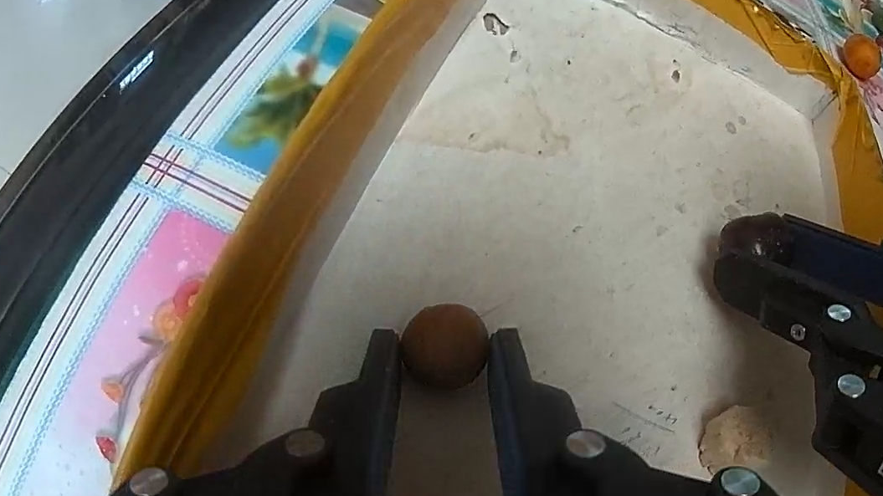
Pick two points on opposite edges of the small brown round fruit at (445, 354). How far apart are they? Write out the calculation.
True span ≈ 2.1 cm
Endpoints: (445, 304), (445, 391)
Apparent span = 391 − 304 = 87 px
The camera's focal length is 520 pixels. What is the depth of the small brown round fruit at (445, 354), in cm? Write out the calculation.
Distance from the camera = focal length × true span / apparent span = 520 × 2.1 / 87 = 12.6 cm
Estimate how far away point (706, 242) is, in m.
0.163
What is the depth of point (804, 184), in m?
0.188
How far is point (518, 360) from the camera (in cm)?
10.4
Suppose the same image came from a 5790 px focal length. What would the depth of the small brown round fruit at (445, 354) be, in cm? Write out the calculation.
Distance from the camera = focal length × true span / apparent span = 5790 × 2.1 / 87 = 139.8 cm
